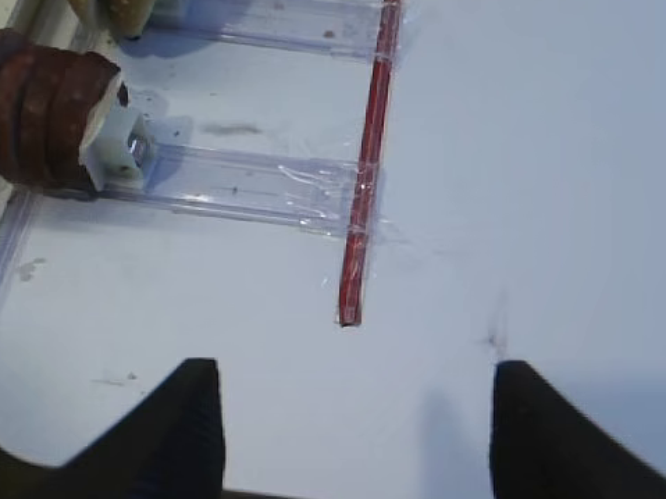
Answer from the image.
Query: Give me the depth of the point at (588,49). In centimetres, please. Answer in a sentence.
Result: The camera is 38.2 cm from the point at (588,49).
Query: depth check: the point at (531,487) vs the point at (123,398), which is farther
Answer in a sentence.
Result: The point at (123,398) is the more distant one.
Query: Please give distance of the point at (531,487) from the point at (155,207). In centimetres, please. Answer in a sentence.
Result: The distance is about 27.5 cm.
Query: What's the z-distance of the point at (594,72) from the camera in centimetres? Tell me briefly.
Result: 37.6 cm from the camera.
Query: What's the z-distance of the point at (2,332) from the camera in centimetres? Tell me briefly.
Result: Roughly 31.3 cm.
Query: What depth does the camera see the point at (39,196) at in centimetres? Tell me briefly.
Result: Estimated at 34.0 cm.
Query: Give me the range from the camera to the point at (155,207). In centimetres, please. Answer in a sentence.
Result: The camera is 33.9 cm from the point at (155,207).
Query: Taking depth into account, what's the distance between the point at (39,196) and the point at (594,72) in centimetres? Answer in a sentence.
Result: The distance is about 30.2 cm.
